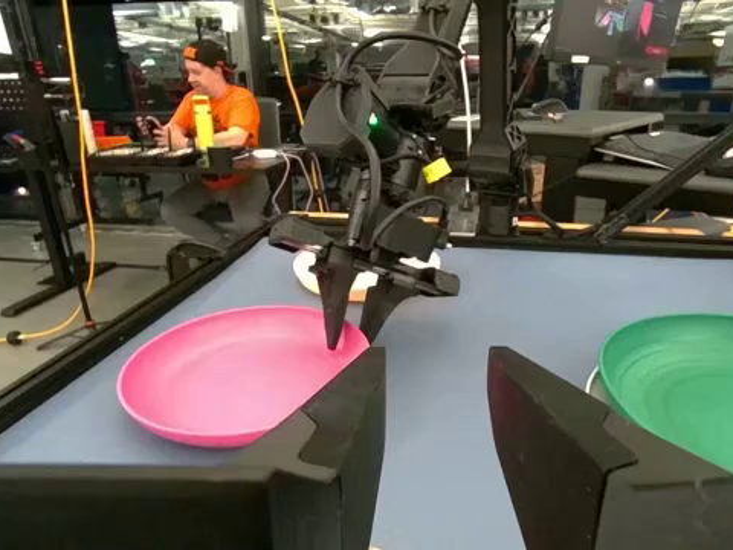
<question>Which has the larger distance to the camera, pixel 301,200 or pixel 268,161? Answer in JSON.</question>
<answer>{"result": "pixel 301,200"}</answer>
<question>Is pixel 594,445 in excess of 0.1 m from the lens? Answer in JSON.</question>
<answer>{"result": false}</answer>
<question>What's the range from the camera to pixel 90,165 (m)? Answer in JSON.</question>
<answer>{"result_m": 2.09}</answer>
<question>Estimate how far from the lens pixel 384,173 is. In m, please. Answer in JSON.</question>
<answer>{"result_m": 0.43}</answer>
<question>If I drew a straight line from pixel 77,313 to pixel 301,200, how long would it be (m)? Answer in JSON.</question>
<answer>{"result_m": 1.24}</answer>
